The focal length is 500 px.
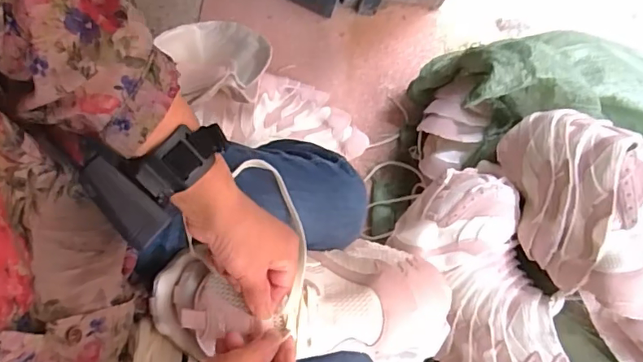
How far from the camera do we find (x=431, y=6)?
3.479ft

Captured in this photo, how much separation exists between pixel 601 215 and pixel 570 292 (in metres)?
0.112

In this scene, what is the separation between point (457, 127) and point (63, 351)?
2.326 ft

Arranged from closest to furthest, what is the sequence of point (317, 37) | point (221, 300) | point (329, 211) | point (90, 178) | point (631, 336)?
point (90, 178) → point (221, 300) → point (329, 211) → point (631, 336) → point (317, 37)

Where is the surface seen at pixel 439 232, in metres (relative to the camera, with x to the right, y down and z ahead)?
(0.166, 0.074, 0.746)

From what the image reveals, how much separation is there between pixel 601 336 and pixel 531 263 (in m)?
0.121

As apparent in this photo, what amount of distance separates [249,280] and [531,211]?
0.513 meters

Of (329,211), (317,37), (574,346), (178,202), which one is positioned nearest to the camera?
(178,202)

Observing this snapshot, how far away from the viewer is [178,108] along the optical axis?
32.5 centimetres

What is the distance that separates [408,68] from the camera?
102.4 centimetres

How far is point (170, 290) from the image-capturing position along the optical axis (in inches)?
17.57

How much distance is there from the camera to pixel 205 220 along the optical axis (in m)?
0.350

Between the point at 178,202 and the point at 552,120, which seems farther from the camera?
the point at 552,120

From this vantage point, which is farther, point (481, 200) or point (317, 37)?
point (317, 37)

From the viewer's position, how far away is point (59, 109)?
1.003ft

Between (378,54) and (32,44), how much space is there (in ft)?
2.757

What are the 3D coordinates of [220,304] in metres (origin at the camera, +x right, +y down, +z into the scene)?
(-0.086, 0.105, 0.415)

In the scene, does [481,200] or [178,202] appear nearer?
[178,202]

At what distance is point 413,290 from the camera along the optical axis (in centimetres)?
45.3

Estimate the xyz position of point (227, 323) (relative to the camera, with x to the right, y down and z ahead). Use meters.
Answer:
(-0.080, 0.119, 0.411)

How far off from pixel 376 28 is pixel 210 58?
45.3 centimetres

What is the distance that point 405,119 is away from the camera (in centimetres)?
99.4

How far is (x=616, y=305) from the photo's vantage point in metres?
0.648
